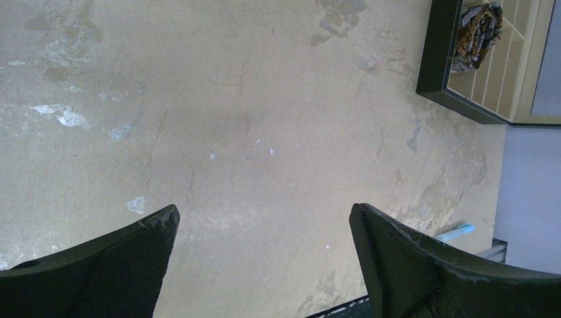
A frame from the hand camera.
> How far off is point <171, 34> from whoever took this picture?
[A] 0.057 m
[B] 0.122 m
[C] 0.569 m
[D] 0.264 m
D
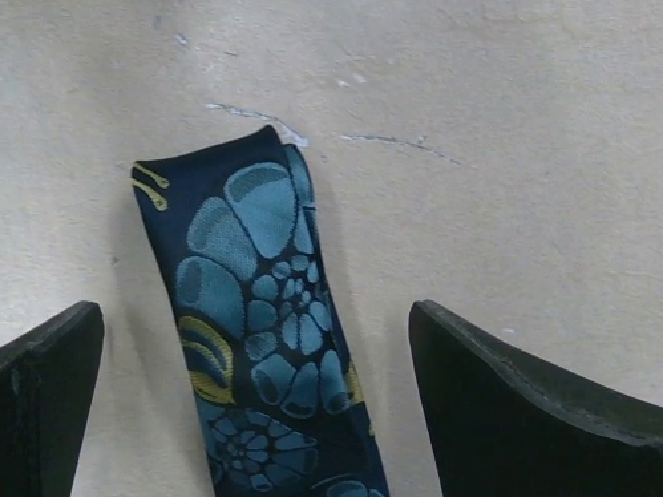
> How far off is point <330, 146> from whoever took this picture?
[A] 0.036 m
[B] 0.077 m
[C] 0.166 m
C
